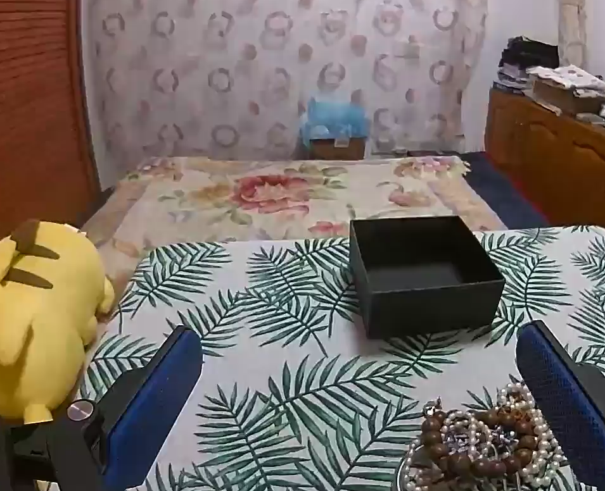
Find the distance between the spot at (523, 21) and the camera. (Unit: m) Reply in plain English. In camera coordinates, the spot at (523, 21) has a depth of 1.823 m.
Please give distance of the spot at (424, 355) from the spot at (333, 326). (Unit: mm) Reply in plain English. The straight-line distance between the spot at (424, 355) and the spot at (333, 326) is 89 mm.
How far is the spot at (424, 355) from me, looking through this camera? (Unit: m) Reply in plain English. From the viewpoint of this photo, the spot at (424, 355) is 0.324 m away.
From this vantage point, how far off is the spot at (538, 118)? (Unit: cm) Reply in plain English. In camera coordinates, the spot at (538, 118) has a depth of 166.3 cm.
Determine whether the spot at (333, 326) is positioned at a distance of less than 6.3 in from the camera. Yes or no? No.
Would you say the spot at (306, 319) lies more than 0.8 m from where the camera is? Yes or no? No.
